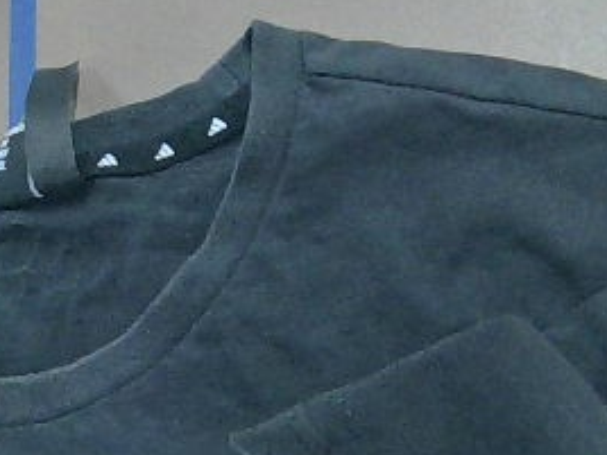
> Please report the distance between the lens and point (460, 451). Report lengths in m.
0.275 metres.
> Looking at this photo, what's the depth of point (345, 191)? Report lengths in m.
0.328 metres.
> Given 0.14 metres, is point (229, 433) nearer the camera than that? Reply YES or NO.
NO.
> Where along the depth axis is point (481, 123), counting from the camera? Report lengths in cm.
32.7 centimetres.
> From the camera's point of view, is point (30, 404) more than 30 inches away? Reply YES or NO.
NO.
